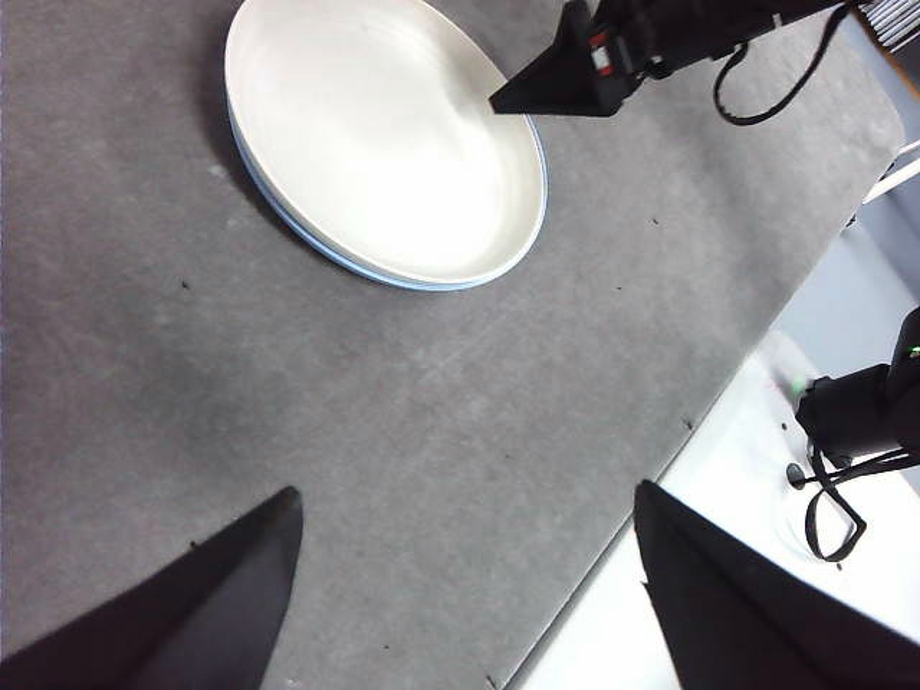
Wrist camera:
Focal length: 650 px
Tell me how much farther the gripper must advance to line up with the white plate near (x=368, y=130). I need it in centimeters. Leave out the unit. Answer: 31.3
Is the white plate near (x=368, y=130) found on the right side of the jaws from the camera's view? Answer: No
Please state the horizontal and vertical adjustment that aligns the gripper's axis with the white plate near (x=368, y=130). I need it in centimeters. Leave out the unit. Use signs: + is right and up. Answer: -6.3, 5.5
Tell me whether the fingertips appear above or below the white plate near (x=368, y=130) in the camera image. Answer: Below
